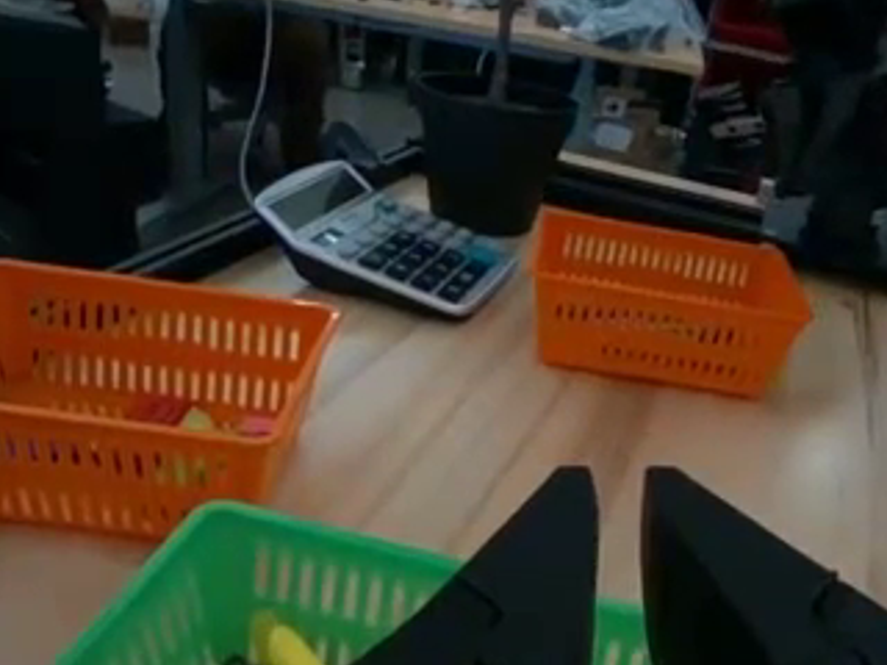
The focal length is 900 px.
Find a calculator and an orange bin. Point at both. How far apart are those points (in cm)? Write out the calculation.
Calculator: at (372, 247), depth ≈ 54.7 cm
Orange bin: at (29, 367), depth ≈ 38.7 cm
Difference across the image ≈ 13.8 cm
Depth difference = 54.7 - 38.7 = 16.0 cm
Total distance = sqrt(difference across the image^2 + depth difference^2) = sqrt(13.8^2 + 16.0^2) = 21.1 cm
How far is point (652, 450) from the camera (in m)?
0.437
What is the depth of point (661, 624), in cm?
9.4
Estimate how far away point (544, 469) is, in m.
0.407
